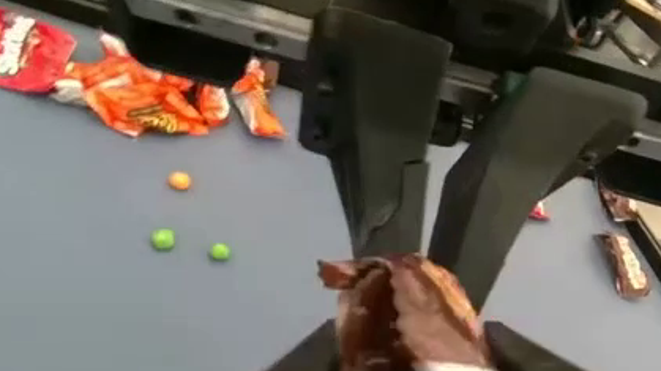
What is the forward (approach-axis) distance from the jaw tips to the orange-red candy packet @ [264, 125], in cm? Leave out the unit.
35.6
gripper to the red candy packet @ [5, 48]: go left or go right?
left
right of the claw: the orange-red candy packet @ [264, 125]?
No
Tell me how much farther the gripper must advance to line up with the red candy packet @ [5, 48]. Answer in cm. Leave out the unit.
29.7
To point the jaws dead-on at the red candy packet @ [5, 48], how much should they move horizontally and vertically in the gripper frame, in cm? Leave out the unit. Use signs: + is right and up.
(-27.4, 6.3)
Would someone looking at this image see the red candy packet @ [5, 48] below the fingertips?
No
